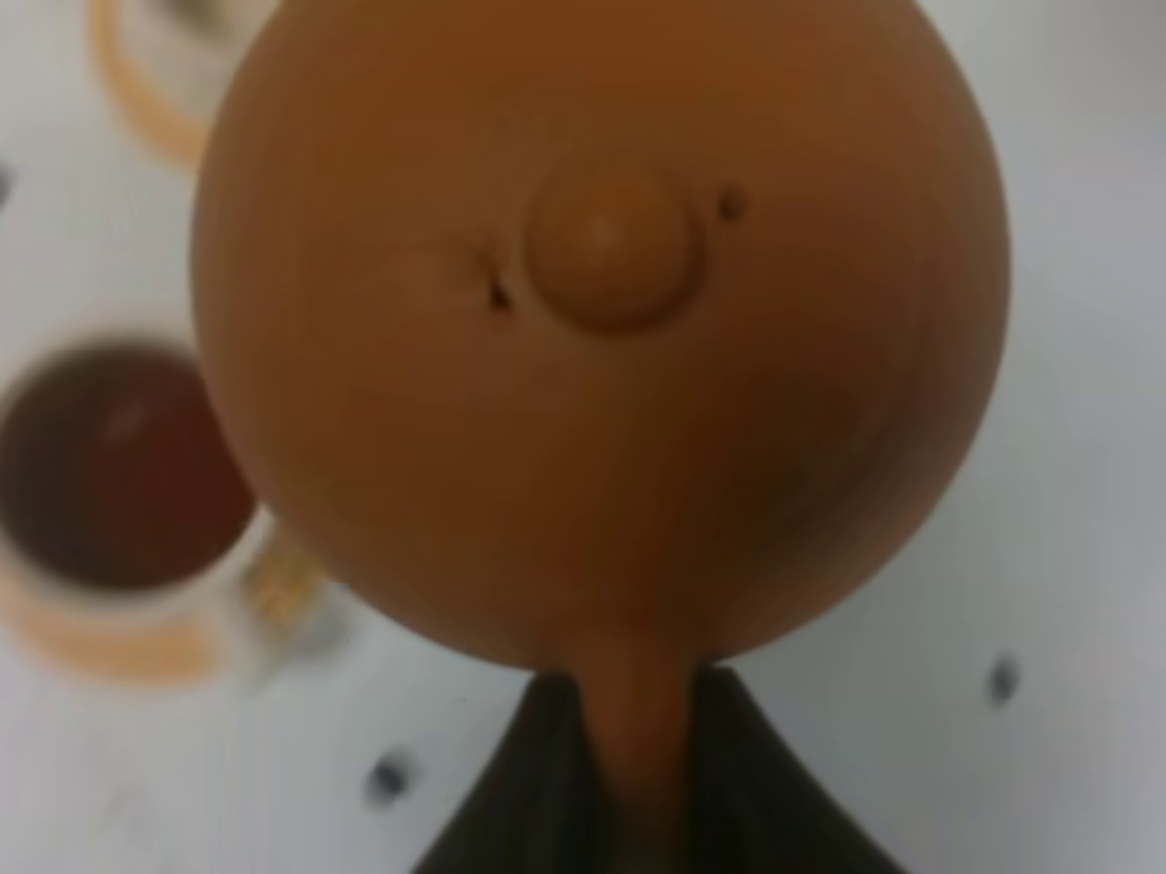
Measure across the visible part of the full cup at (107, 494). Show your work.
True size ≈ 7.3 cm
Edges: (31, 363), (209, 670)
Size in pixels = √((209 - 31)² + (670 - 363)²) = 355 px
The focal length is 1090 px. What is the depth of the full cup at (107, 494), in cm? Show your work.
Depth = focal length × true size / size in pixels = 1090 × 7.3 / 355 = 22.4 cm
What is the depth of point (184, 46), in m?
0.243
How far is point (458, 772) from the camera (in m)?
0.245
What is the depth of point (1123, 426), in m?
0.320
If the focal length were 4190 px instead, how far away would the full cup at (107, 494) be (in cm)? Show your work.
Depth = focal length × true size / size in pixels = 4190 × 7.3 / 355 = 86.2 cm
